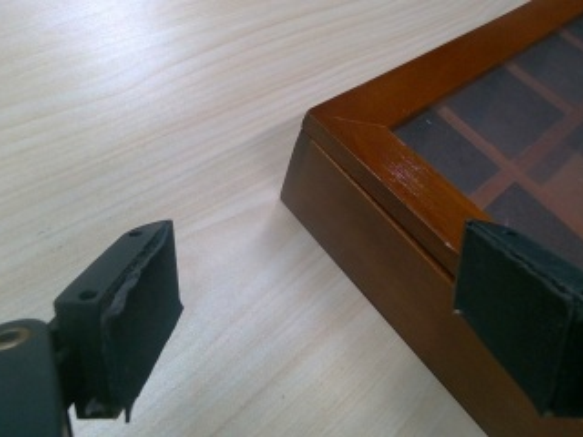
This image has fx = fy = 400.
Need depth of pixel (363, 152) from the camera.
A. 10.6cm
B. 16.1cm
B. 16.1cm
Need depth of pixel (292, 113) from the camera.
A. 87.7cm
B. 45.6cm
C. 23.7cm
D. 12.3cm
C. 23.7cm
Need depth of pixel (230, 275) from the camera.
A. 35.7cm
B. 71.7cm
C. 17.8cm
C. 17.8cm
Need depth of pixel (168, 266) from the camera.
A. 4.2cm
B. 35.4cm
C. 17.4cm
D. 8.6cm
D. 8.6cm
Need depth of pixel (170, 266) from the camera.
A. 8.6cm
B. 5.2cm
A. 8.6cm
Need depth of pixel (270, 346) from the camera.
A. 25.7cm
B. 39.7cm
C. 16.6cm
C. 16.6cm
